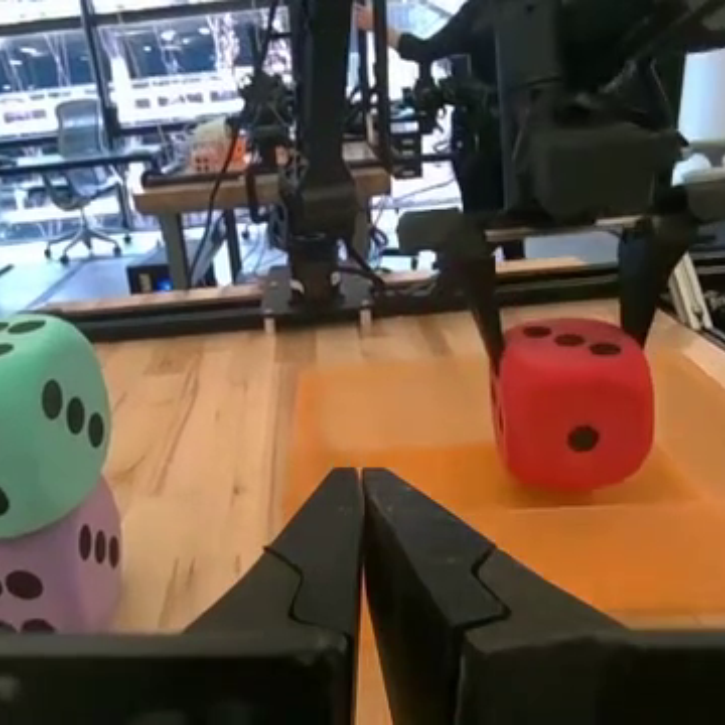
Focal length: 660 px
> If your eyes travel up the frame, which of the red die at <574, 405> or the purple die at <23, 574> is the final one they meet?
The red die
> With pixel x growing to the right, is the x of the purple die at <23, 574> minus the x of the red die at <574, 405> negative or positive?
Negative
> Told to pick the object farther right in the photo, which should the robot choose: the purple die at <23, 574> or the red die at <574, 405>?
The red die
